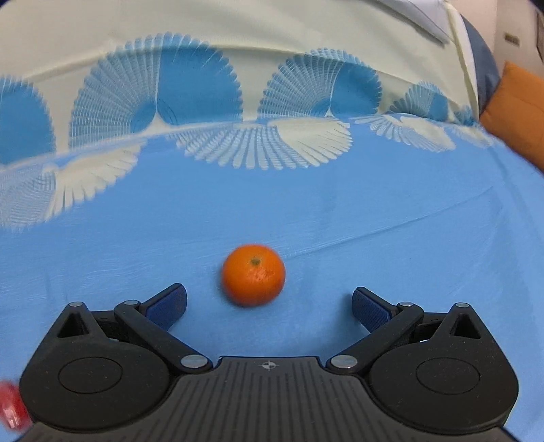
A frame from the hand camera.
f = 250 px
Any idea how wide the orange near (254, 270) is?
About 3.5 cm.
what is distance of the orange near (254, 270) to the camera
About 13.4 cm.
